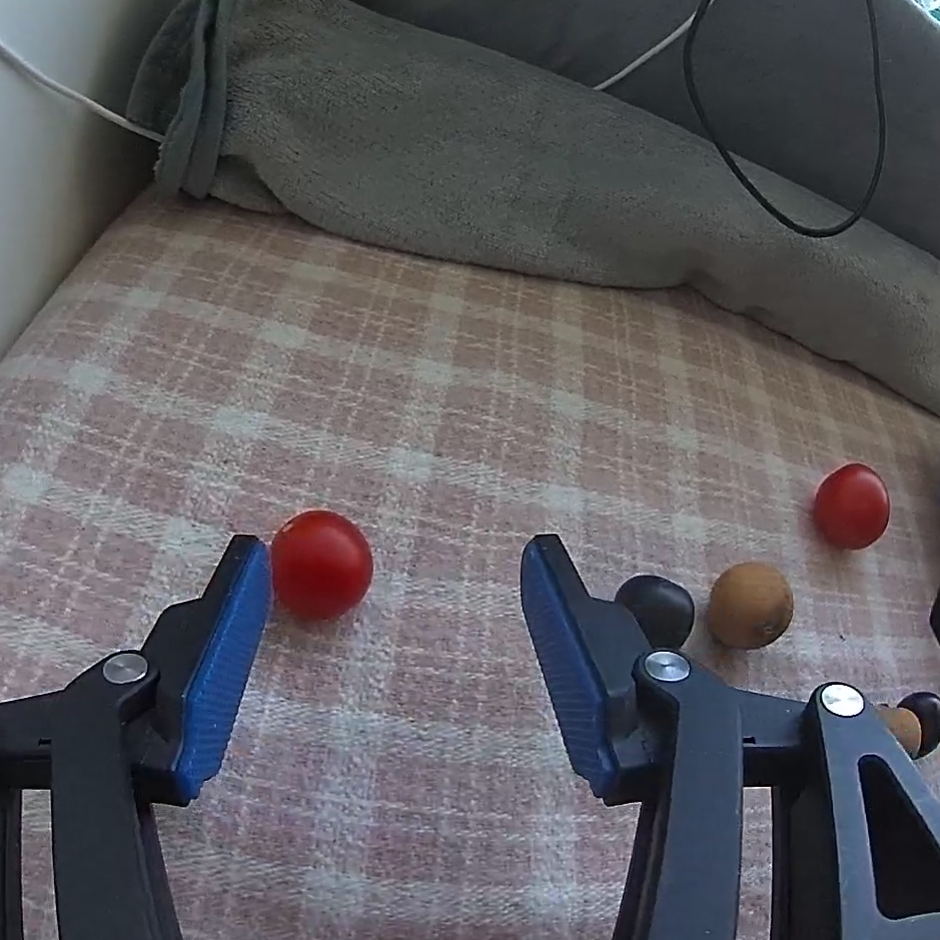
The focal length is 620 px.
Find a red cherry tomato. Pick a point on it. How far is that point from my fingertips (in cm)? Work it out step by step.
Where the fingertips would meet: at (394, 550), depth ≈ 13.1 cm
Red cherry tomato: at (321, 563), depth ≈ 13.3 cm
Ahead = object depth - fingertip depth = 13.3 - 13.1 = 0.2 cm
Right of the fingertips ≈ -1.6 cm
Down from the fingertips ≈ 0.4 cm
Distance = √(ahead² + right² + down²) = √(0.2² + (-1.6)² + 0.4²) = 1.7 cm
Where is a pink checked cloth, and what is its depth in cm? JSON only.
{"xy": [399, 852], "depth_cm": 10.4}
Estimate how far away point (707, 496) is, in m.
0.196
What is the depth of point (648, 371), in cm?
23.2
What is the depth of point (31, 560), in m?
0.130
